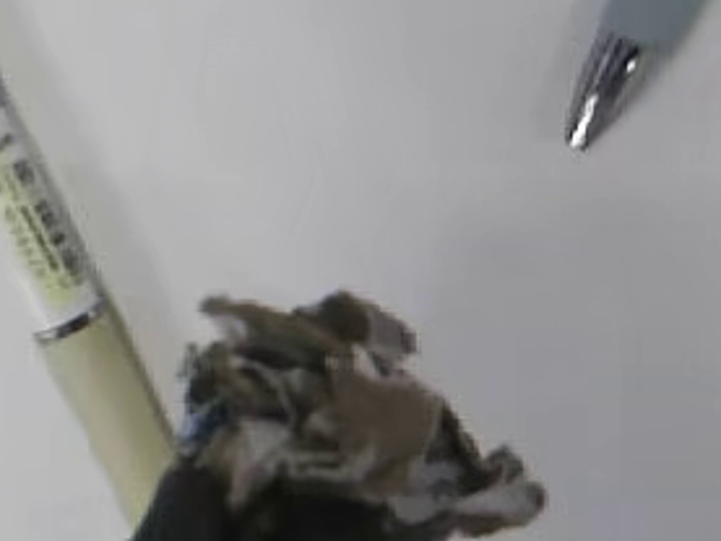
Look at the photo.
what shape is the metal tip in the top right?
tapered cone
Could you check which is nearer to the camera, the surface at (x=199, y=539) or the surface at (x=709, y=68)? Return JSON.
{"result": "surface at (x=199, y=539)"}
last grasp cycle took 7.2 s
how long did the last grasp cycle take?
7.2 s
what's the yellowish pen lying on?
The yellowish pen is on a plain pale surface.
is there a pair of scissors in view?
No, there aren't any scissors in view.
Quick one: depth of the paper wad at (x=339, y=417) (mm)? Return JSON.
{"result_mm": 118}
